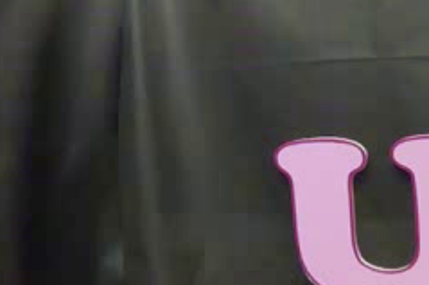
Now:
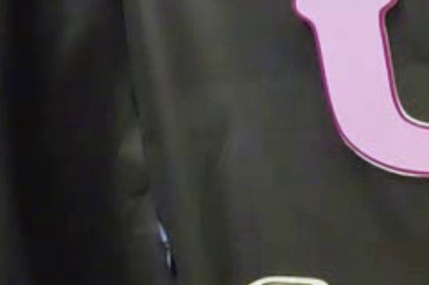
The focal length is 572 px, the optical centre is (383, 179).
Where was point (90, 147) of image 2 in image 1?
[82, 256]
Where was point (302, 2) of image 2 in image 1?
[283, 157]
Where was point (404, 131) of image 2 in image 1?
[360, 273]
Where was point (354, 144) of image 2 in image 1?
[316, 279]
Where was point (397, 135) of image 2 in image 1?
[354, 275]
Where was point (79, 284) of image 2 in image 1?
out of view
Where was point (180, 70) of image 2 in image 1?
[168, 198]
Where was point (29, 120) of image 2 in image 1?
[38, 228]
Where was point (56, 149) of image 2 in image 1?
[56, 255]
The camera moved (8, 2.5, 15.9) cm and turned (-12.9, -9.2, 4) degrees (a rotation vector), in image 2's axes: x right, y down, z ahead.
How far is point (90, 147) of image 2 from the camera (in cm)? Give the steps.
Match in image 1: (82, 256)
Lens distortion: too large to triangulate
Depth ≈ 74.4 cm
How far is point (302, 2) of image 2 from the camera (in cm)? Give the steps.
Match in image 1: (283, 157)
Lens distortion: too large to triangulate
Depth ≈ 70.5 cm
